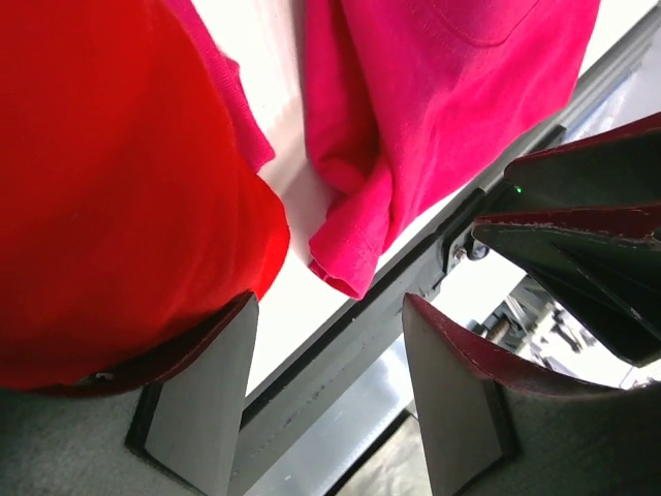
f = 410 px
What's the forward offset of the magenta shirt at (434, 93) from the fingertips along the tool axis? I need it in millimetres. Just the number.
78

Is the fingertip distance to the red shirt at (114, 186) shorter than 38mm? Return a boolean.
false

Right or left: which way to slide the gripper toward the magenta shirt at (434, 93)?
right

